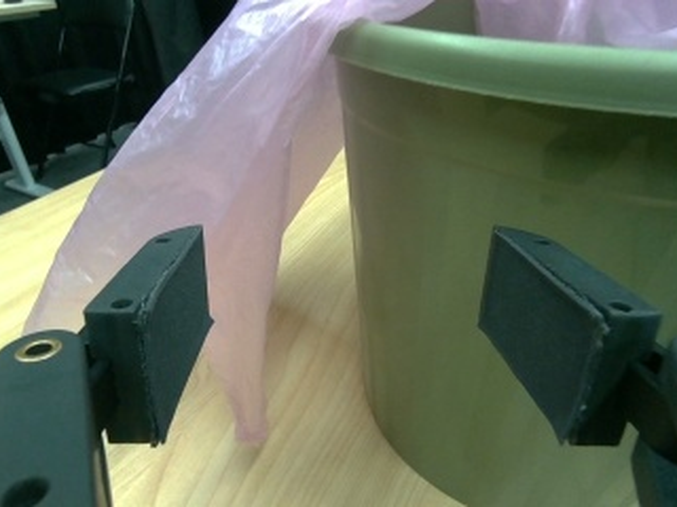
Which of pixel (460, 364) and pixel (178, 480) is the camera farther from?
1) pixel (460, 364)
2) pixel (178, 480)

2) pixel (178, 480)

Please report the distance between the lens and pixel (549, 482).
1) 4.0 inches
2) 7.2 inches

2) 7.2 inches

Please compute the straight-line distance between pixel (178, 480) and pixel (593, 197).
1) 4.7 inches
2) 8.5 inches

2) 8.5 inches

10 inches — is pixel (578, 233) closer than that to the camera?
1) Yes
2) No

1) Yes

